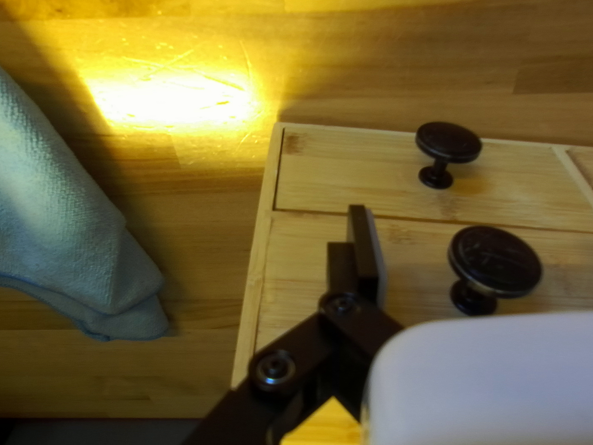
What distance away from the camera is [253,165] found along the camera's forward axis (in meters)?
0.280

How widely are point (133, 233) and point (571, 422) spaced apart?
0.311 meters

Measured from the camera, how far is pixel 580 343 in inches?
2.77

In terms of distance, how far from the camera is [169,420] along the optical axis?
555 millimetres

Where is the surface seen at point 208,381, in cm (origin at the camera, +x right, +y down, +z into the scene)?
(-9.7, 17.7, 48.5)

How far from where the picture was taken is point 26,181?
0.242 metres

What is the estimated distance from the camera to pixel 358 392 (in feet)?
0.349

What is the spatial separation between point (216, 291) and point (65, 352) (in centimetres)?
19.6

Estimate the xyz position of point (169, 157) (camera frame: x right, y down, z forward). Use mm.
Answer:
(-80, -41, 278)

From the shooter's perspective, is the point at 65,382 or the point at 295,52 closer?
the point at 295,52

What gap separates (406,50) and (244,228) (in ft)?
0.531

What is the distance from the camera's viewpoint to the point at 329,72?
236 mm

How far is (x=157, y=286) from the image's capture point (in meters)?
0.351

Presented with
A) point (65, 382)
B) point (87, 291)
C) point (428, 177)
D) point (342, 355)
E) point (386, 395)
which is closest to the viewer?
point (386, 395)

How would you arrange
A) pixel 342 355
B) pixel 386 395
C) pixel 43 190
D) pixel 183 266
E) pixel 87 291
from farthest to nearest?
pixel 183 266 → pixel 87 291 → pixel 43 190 → pixel 342 355 → pixel 386 395

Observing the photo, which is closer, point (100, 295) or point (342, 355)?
point (342, 355)

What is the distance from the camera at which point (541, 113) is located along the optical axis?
249 millimetres

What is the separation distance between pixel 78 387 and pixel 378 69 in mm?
478

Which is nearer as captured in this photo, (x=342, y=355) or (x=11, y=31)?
(x=342, y=355)

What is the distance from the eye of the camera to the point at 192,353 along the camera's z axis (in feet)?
1.455

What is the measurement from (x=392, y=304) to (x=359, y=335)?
6.9 cm

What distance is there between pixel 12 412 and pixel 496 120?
2.054ft

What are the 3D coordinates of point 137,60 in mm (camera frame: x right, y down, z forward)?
(-84, -86, 235)
